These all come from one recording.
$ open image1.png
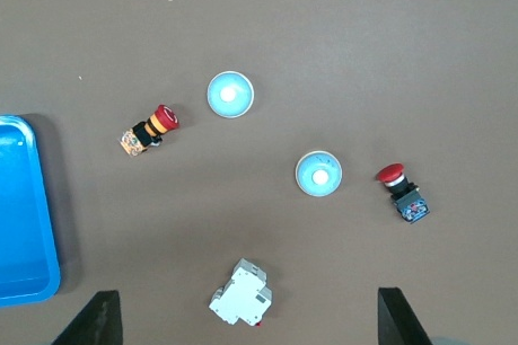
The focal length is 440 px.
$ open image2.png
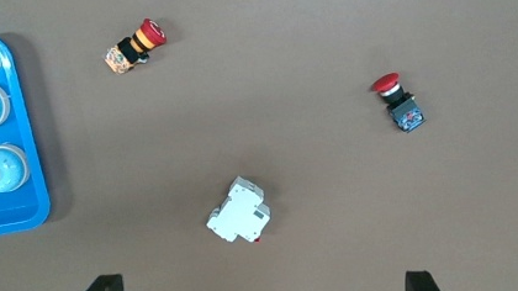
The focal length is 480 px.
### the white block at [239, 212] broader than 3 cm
Yes

